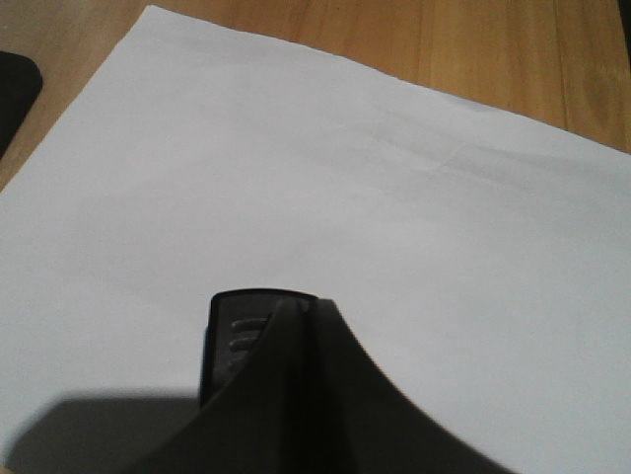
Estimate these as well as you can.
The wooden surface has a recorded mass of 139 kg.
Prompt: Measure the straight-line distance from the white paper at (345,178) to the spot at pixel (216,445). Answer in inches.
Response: 6.9

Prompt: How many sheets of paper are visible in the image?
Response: One sheet of paper is visible.

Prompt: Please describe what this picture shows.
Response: The picture shows a plain white sheet lying on a brown wooden surface, with a dark, ridged object in the lower foreground and other dark shapes at the edges of the view.

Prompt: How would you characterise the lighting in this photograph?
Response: Rather dim, with dark shadows in the foreground.

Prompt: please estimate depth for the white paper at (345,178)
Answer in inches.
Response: 9.0

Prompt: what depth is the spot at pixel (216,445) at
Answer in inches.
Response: 2.5

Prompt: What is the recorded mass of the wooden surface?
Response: 139 kg

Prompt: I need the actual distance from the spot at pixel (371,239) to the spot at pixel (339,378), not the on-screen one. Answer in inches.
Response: 5.3

